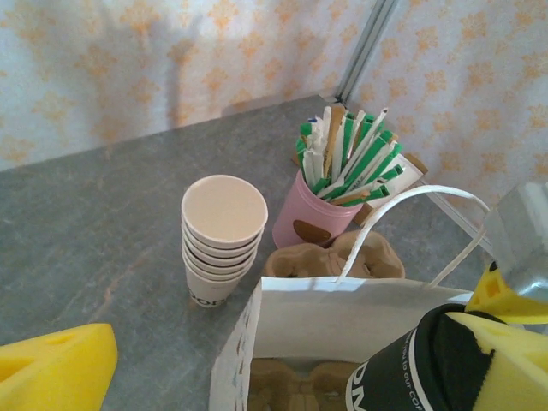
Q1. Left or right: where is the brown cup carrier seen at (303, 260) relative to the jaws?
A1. Right for the brown cup carrier seen at (303, 260).

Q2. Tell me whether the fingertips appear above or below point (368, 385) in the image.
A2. The fingertips appear above point (368, 385) in the image.

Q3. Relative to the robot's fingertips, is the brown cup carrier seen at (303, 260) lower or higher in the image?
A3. In the image, the brown cup carrier seen at (303, 260) appears higher than the robot's fingertips.

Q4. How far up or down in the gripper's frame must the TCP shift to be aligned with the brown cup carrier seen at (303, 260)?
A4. Go 21.1 centimeters down.

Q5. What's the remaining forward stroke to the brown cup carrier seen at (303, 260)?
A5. Roughly 33.7 centimeters ahead of the tips.

